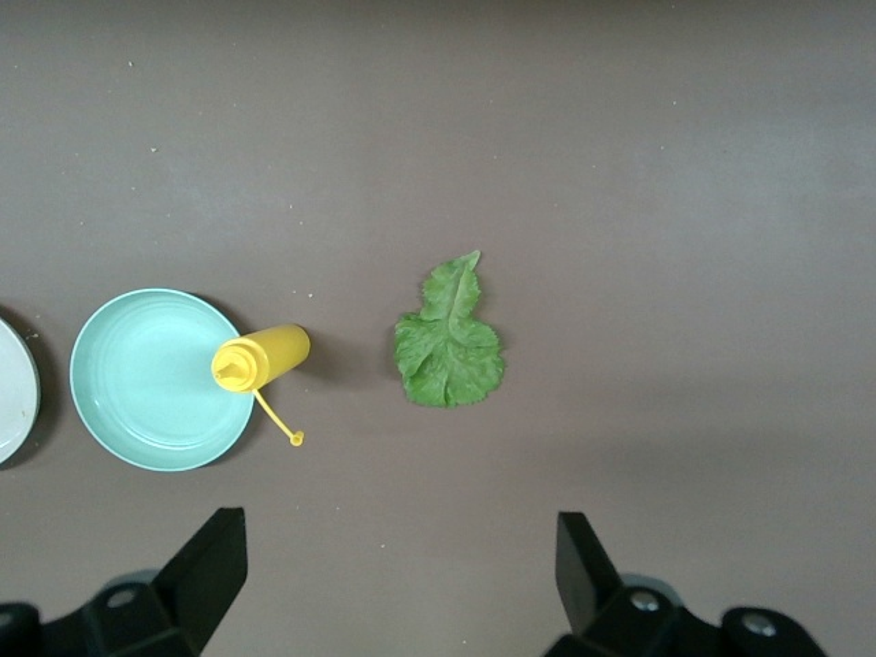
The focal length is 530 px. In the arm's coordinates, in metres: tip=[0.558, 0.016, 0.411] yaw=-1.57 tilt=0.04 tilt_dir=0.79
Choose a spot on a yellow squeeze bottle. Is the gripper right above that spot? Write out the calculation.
Yellow squeeze bottle: at (253, 359)
Where the gripper would land: (437, 353)
Offset right in the picture ≈ -0.146 m
Offset up in the picture ≈ 0.015 m
Picture right, in the arm's axes = (cos(yaw), sin(yaw)) = (cos(-1.57), sin(-1.57)) = (0.001, -1.000)
Picture up, in the arm's axes = (-sin(yaw), cos(yaw)) = (1.000, 0.001)
Move = offset right × picture right + offset up × picture up = -0.146 × (0.001, -1.000) + 0.015 × (1.000, 0.001) = (0.015, 0.146) m
New position = tip + move = (0.558, 0.016) + (0.015, 0.146) = (0.573, 0.162) m
Distance to move = √(0.015² + 0.146²) = 0.147 m
Lined up (within 0.02 m)? 0.147 ≥ 0.02, so no
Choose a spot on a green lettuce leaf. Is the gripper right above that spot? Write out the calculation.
Green lettuce leaf: at (452, 366)
Where the gripper would land: (437, 353)
Offset right in the picture ≈ 0.015 m
Offset up in the picture ≈ -0.014 m
Picture right, in the arm's axes = (cos(yaw), sin(yaw)) = (cos(-1.57), sin(-1.57)) = (0.001, -1.000)
Picture up, in the arm's axes = (-sin(yaw), cos(yaw)) = (1.000, 0.001)
Move = offset right × picture right + offset up × picture up = 0.015 × (0.001, -1.000) + (-0.014) × (1.000, 0.001) = (-0.014, -0.015) m
New position = tip + move = (0.558, 0.016) + (-0.014, -0.015) = (0.544, 0.001) m
Distance to move = √((-0.014)² + (-0.015)²) = 0.021 m
Lined up (within 0.02 m)? 0.021 ≥ 0.02, so no
